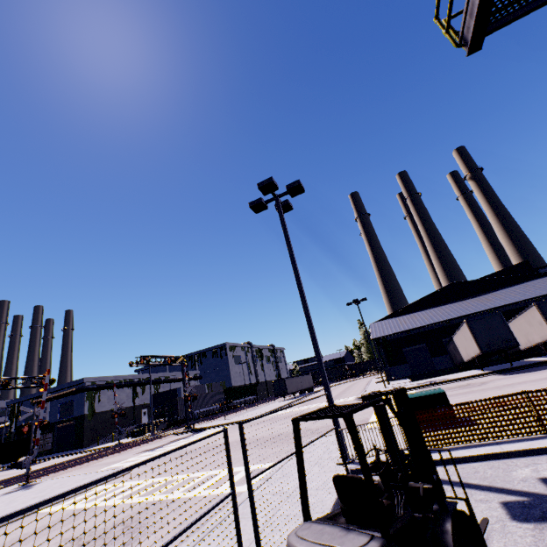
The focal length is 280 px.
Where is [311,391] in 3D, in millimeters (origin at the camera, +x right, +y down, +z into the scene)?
(8214, 25265, 60884)

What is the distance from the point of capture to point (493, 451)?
688cm

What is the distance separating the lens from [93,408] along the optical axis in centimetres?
4792

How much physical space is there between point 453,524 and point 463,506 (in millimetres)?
2391

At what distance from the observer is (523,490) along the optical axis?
5.17 m

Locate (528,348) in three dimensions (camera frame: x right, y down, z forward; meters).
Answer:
(24.63, 7.17, 27.45)

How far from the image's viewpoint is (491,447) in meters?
7.12

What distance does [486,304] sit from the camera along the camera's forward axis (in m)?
32.4

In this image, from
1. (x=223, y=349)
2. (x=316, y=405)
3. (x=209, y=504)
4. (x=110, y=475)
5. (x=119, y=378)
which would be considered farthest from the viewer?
(x=223, y=349)

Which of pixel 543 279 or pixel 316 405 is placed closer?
pixel 316 405

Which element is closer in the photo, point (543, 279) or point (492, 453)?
point (492, 453)

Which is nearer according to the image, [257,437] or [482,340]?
[257,437]

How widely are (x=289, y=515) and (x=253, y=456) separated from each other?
8.37 metres

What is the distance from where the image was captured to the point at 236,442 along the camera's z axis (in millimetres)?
18597

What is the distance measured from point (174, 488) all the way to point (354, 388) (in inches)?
1514

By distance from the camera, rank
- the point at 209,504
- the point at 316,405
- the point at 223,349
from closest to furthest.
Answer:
the point at 209,504 → the point at 316,405 → the point at 223,349

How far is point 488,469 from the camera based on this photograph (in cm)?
631

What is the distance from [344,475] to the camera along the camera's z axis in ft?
10.8

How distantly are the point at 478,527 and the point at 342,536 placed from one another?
2.36 metres

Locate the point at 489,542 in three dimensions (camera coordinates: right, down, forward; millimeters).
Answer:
(3074, 3811, 4058)

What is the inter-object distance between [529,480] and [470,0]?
8.78 meters

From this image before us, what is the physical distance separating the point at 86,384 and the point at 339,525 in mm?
57716

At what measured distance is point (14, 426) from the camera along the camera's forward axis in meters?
52.8
